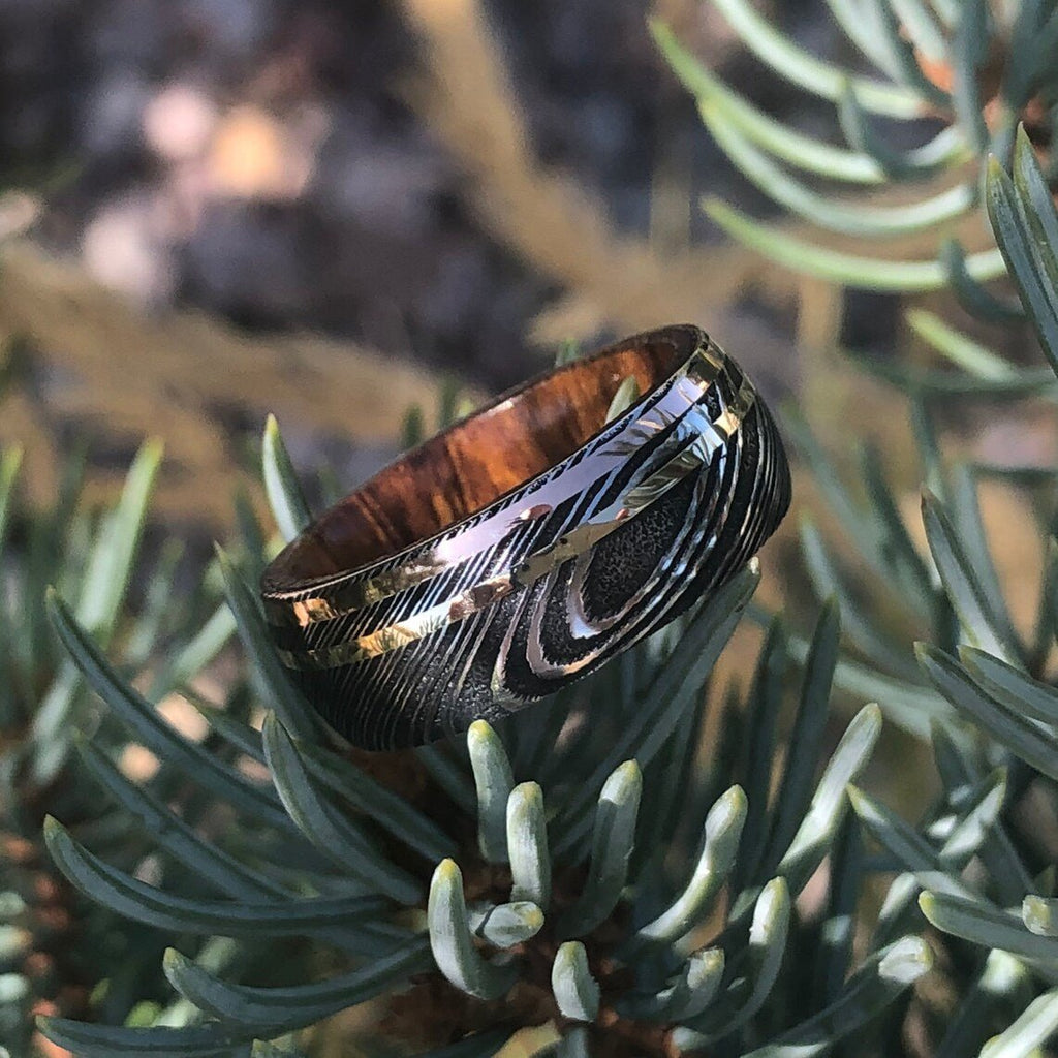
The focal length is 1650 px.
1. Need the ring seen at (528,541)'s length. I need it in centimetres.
I make the ring seen at (528,541) about 2.1 cm.
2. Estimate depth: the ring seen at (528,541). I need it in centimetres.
6.6 cm or so.
